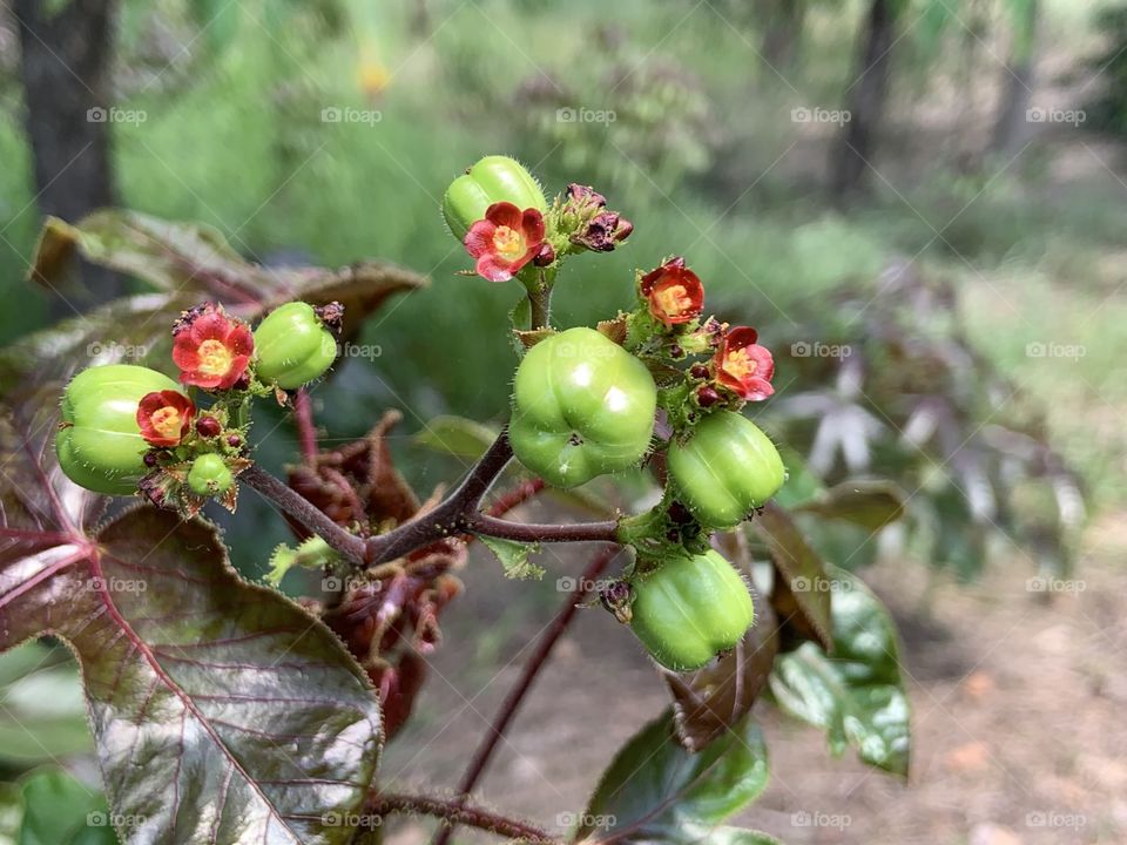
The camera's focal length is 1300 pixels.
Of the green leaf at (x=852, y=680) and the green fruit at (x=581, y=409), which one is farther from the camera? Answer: The green leaf.
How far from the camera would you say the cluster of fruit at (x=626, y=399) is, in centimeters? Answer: I'd say 9.2 centimeters.
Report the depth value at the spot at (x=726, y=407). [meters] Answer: I'd estimate 0.094 meters.
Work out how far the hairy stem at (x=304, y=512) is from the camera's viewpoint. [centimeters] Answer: The hairy stem at (x=304, y=512) sits about 10.5 centimeters away.
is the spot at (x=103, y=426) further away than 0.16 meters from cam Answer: no
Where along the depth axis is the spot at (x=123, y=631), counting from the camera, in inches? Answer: I'd say 4.3 inches.
